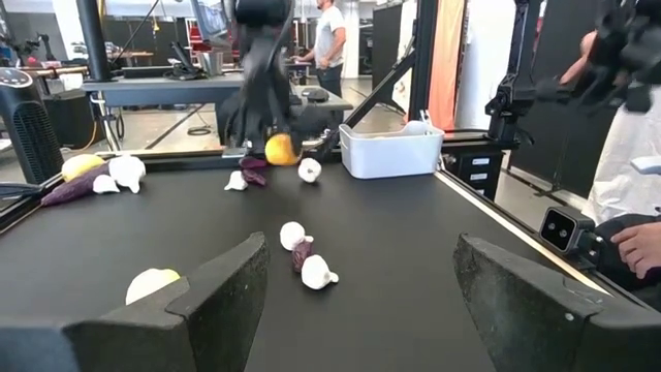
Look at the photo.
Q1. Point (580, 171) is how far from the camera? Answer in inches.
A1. Around 91.1 in

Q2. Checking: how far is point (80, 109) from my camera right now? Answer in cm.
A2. Around 327.4 cm

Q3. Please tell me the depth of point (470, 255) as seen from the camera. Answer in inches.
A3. Around 3.7 in

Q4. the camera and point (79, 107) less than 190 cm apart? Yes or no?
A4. No

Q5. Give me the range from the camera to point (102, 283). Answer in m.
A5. Around 0.363 m

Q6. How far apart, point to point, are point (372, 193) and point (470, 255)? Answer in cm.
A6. Around 49.9 cm

